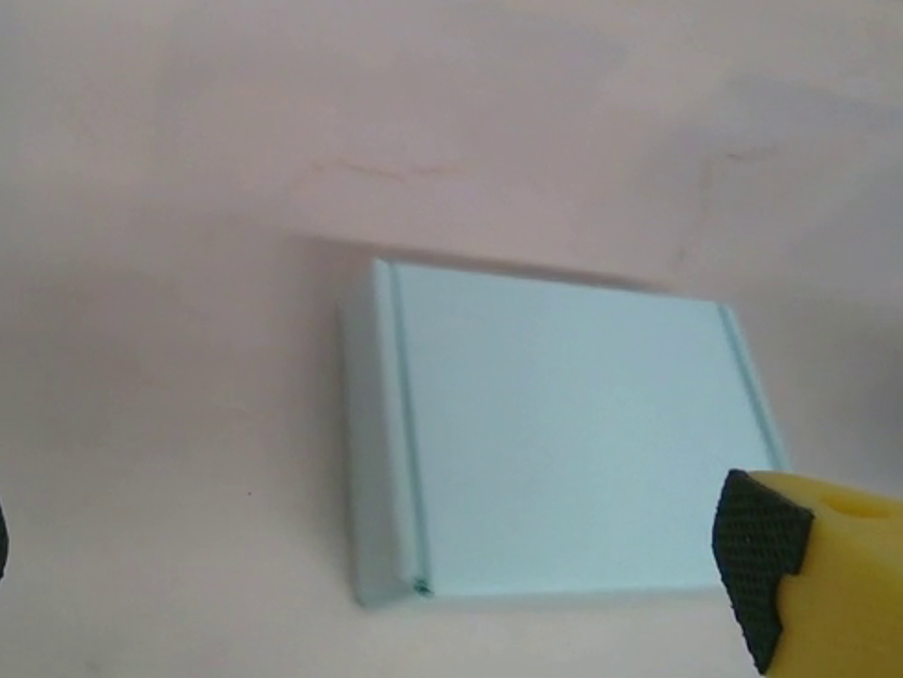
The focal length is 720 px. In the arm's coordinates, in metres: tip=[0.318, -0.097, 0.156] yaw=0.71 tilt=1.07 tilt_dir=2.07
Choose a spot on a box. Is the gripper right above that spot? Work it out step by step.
Box: at (558, 436)
Spot straight below the gripper: (182, 621)
Gap right in the image ≈ 0.108 m
Gap up in the image ≈ 0.054 m
Image right, in the arm's axes = (cos(yaw), sin(yaw)) = (cos(0.71), sin(0.71)) = (0.758, 0.652)
Image up, in the arm's axes = (-sin(yaw), cos(yaw)) = (-0.652, 0.758)
Move = gap right * image right + gap up * image up = 0.108 * (0.758, 0.652) + 0.054 * (-0.652, 0.758) = (0.047, 0.111) m
Goal = tip + move = (0.318, -0.097) + (0.047, 0.111) = (0.365, 0.014) m
Distance to move = sqrt(0.047^2 + 0.111^2) = 0.121 m
Lined up (within 0.02 m)? 0.121 >= 0.02, so no
